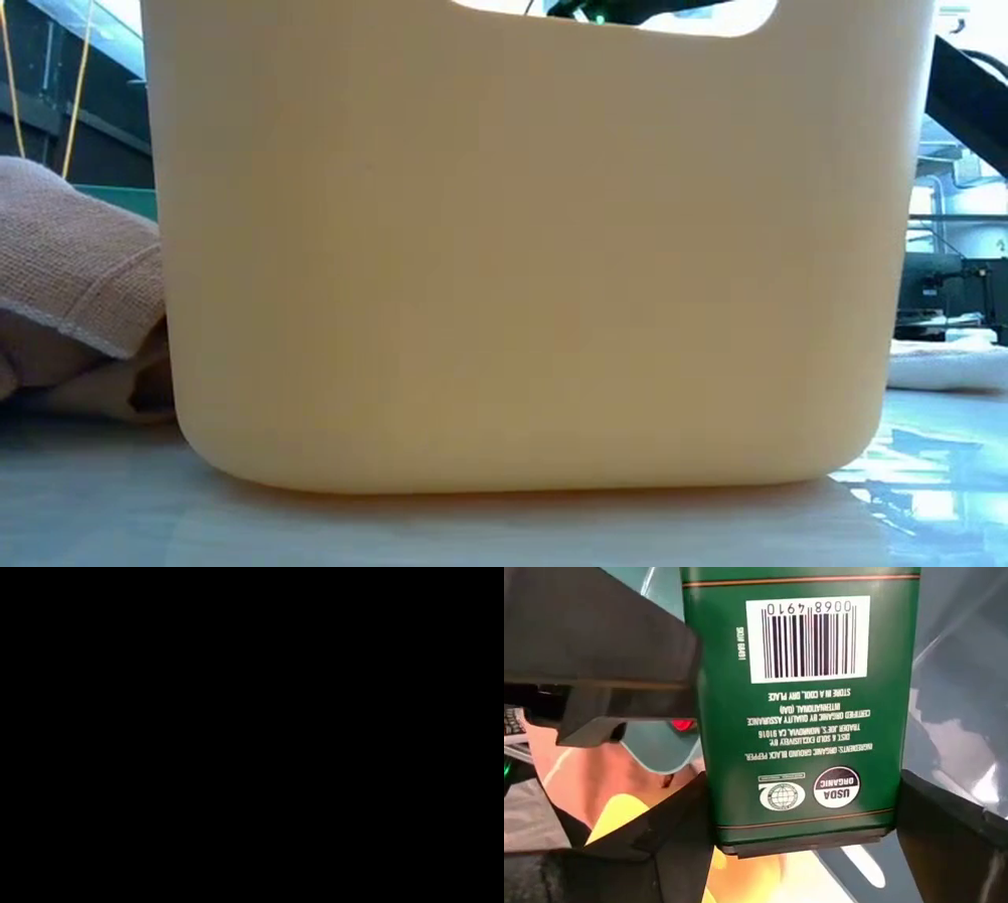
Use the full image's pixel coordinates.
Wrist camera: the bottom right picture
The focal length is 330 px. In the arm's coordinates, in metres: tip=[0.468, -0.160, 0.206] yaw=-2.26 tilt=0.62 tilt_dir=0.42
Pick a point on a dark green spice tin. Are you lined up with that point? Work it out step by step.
Dark green spice tin: pixel (801, 698)
Going straight down, the gripper lands at: (804, 784)
Gap right in the image: about 0.010 m
Gap up in the image: about 0.029 m
Image right, in the arm's axes = (cos(yaw), sin(yaw)) = (cos(-2.26), sin(-2.26)) = (-0.636, -0.772)
Image up, in the arm's axes = (-sin(yaw), cos(yaw)) = (0.772, -0.636)
Move = gap right * image right + gap up * image up = 0.010 * (-0.636, -0.772) + 0.029 * (0.772, -0.636) = (0.016, -0.026) m
Target = tip + move = (0.468, -0.160) + (0.016, -0.026) = (0.484, -0.186) m
Distance to move = sqrt(0.016^2 + (-0.026)^2) = 0.031 m
Lined up (within 0.02 m)? 0.031 >= 0.02, so no
